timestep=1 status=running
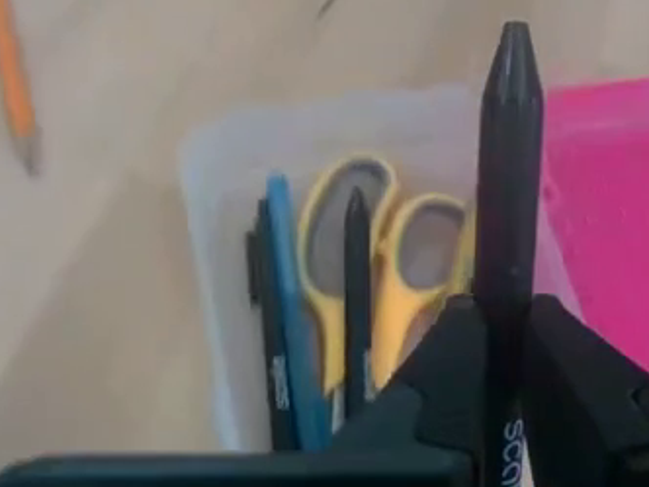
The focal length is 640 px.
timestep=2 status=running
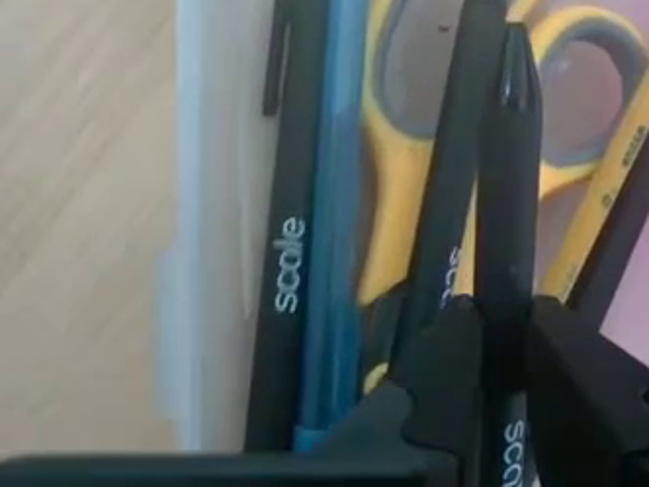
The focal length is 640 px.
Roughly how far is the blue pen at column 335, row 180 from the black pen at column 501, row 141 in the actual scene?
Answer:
0.043 m.
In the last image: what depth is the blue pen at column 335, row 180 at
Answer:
0.128 m.
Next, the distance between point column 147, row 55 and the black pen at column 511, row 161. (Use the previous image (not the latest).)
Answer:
0.230 m.
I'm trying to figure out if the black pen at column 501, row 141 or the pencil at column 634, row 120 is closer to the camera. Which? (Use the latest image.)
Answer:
The black pen.
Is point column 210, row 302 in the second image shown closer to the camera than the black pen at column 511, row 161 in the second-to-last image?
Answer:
No.
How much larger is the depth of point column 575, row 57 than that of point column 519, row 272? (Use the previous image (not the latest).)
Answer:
0.232 m.
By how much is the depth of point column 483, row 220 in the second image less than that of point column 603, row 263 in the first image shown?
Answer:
0.183 m.
